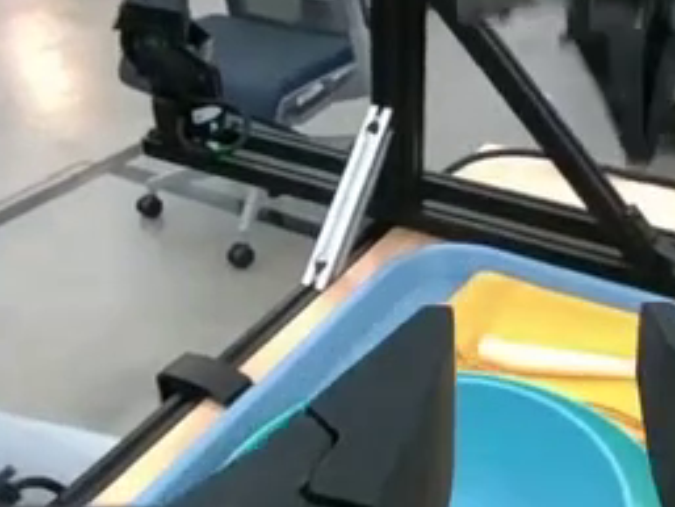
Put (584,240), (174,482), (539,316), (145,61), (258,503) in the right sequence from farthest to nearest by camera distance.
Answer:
(145,61) → (584,240) → (539,316) → (174,482) → (258,503)

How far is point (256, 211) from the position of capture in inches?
91.30

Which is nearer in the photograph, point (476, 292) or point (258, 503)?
point (258, 503)

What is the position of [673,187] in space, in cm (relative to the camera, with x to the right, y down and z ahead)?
(31.7, -6.1, 76.0)

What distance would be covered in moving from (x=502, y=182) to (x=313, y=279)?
8.40 inches

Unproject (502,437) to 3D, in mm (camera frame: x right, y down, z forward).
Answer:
(83, 91, 422)

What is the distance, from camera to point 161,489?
469 mm

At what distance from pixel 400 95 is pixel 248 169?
20.0 cm

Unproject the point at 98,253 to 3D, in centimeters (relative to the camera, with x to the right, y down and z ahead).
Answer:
(-59.2, -0.5, 225.7)

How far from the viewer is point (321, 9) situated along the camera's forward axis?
220.2 centimetres

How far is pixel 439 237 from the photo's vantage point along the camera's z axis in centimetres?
70.2

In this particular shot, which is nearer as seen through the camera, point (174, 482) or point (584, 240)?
point (174, 482)

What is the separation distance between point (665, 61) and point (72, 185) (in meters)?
2.36

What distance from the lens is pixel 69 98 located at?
3.14 metres

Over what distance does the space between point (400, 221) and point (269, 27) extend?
171.8 centimetres

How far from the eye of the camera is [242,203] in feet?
7.84

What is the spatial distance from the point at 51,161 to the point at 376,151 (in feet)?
7.33

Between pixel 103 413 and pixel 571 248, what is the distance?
130.1 cm

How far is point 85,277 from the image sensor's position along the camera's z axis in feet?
7.11

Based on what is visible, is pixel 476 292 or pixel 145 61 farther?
pixel 145 61

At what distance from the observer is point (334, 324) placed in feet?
1.93

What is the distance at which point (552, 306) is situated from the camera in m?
0.59

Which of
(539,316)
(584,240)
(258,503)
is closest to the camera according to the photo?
(258,503)
